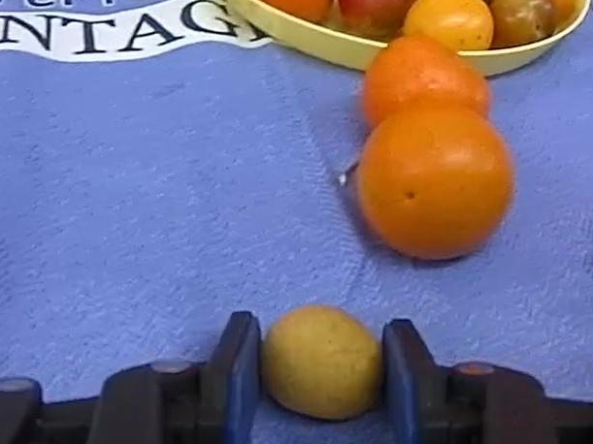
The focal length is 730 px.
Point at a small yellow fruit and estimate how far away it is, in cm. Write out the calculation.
Position in the image: (321, 362)
Endpoints: (321, 305), (321, 420)
Span in pixels = 420 - 305 = 115 px
True span ≈ 2.4 cm
Distance from the camera = focal length * true span / span in pixels = 730 * 2.4 / 115 = 15.2 cm
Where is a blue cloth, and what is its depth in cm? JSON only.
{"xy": [4, 202], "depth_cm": 19.7}
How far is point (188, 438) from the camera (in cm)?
10.3
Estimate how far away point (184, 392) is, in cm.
11.1
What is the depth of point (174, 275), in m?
0.187
